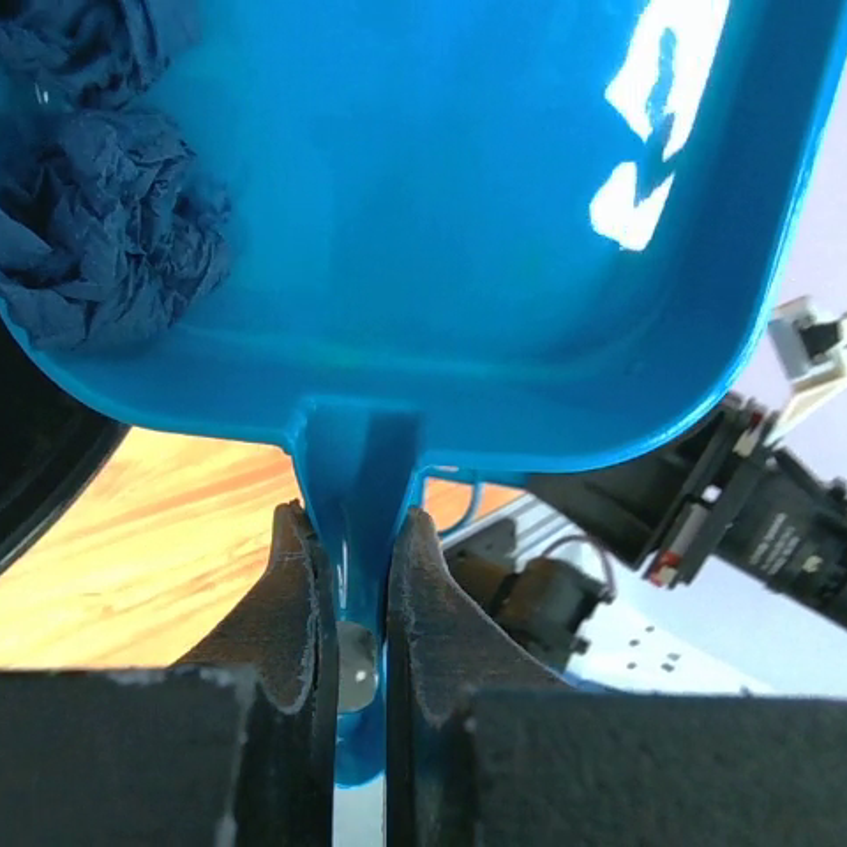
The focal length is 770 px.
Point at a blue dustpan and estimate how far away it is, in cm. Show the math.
Location: (510, 166)
Opposite edges: (170, 72), (730, 380)
Size in pixels = √((730 − 170)² + (380 − 72)²) = 639 px
Physical size ≈ 9.5 cm
Depth = focal length × physical size / size in pixels = 770 × 9.5 / 639 = 11.4 cm
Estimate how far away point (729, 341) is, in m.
0.11
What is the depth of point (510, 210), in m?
0.12
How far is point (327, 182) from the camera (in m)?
0.12
